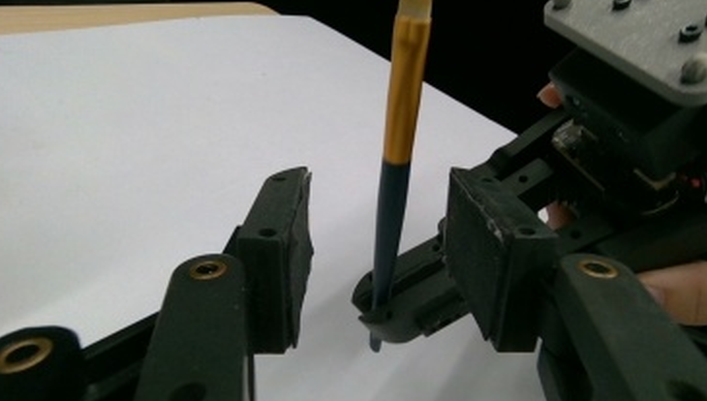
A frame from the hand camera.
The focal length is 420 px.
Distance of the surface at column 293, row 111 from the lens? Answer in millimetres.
Maybe 380mm.
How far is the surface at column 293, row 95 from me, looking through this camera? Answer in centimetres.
Depth: 40.3cm.
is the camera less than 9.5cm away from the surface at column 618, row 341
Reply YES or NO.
YES
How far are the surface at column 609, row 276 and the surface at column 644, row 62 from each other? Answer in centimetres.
Roughly 6.0cm.
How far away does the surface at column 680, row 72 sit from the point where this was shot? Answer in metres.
Approximately 0.094m.
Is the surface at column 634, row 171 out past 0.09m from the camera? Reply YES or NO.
YES
